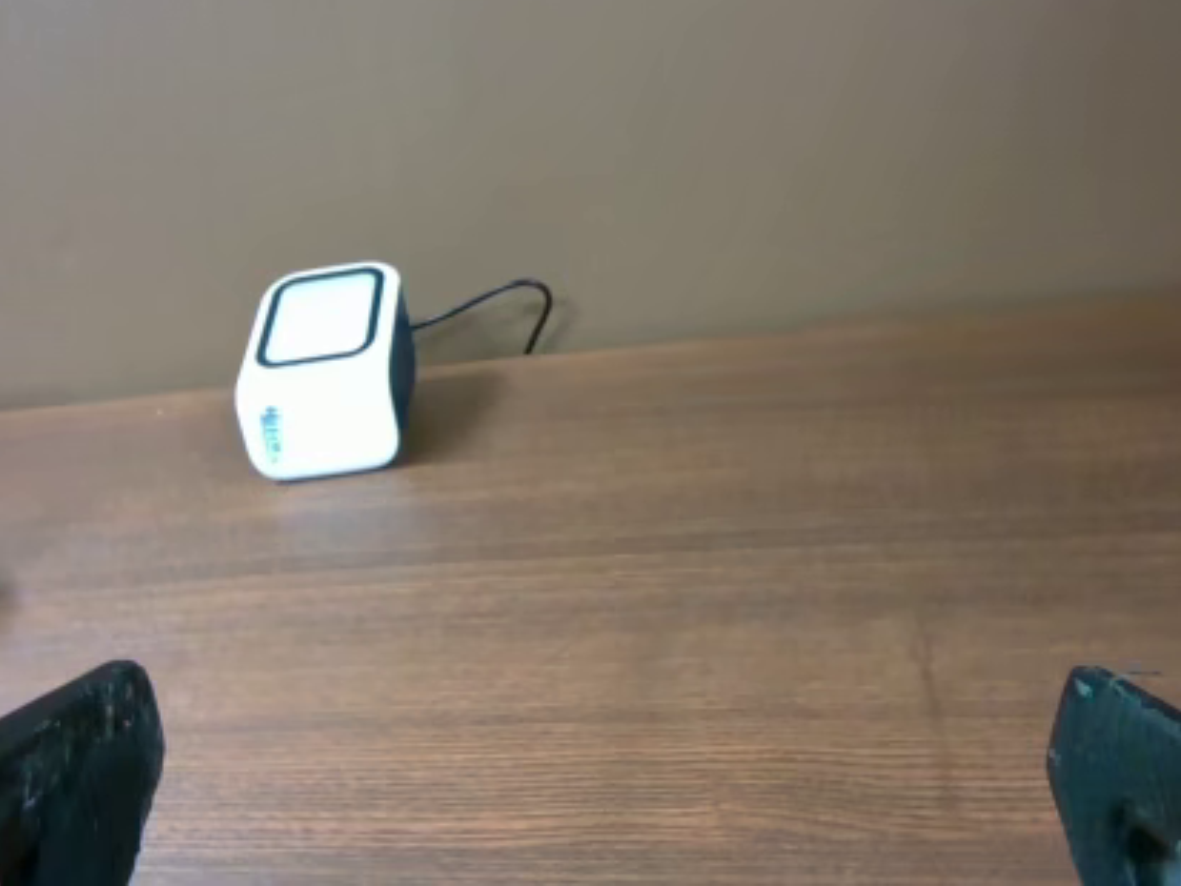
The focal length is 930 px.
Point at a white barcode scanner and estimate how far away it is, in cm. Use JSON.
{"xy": [333, 361], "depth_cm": 52.1}
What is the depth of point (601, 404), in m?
0.567
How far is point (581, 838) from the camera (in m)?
0.295
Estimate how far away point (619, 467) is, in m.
0.498
